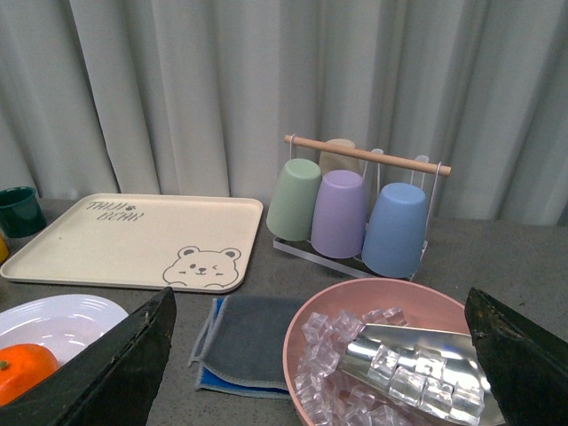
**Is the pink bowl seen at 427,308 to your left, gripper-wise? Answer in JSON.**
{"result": false}

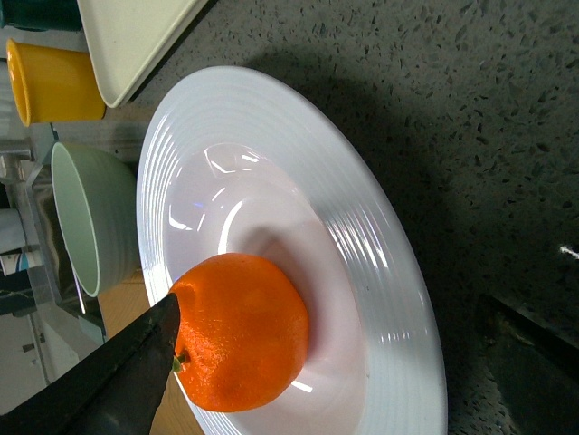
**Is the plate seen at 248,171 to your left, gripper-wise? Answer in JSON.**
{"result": true}

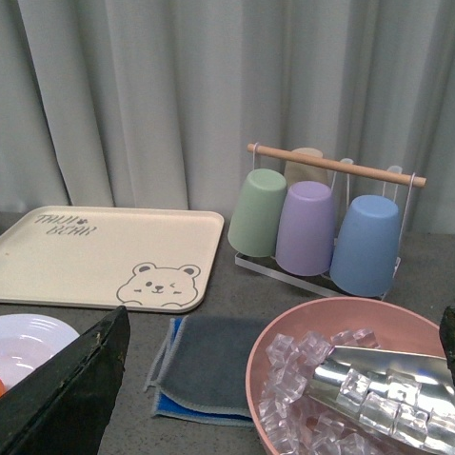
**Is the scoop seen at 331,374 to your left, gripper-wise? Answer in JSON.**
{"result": false}

